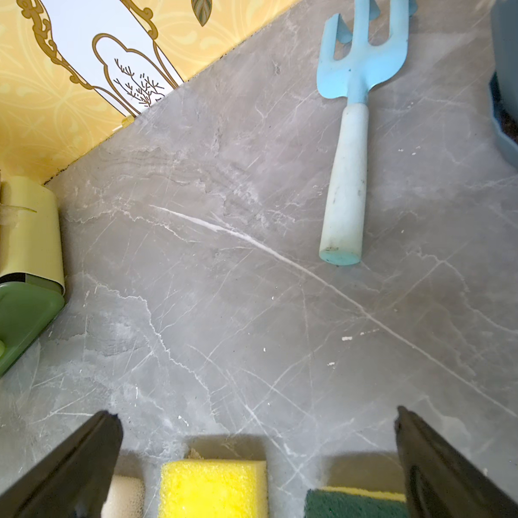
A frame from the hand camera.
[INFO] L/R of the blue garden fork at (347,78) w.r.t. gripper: right
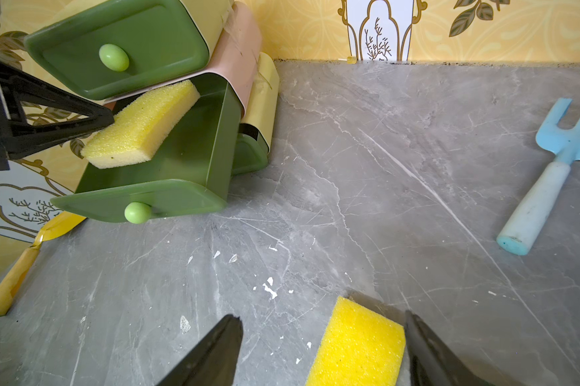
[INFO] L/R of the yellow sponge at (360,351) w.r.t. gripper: right
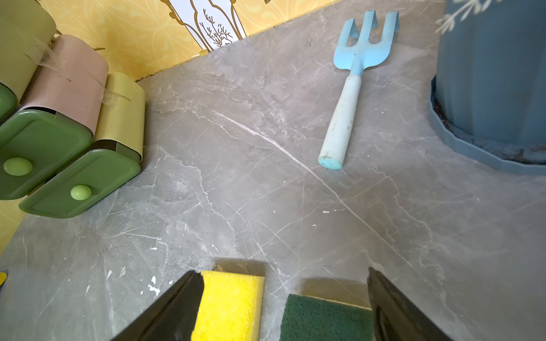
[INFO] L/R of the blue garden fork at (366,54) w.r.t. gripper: right
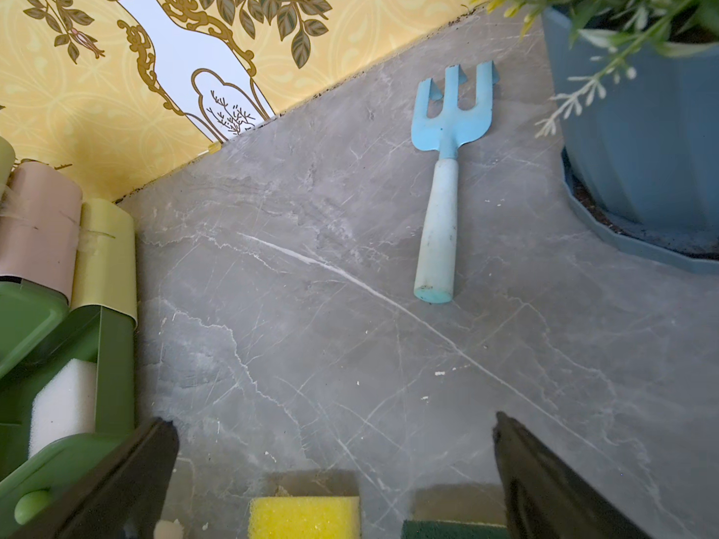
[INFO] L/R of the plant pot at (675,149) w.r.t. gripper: right
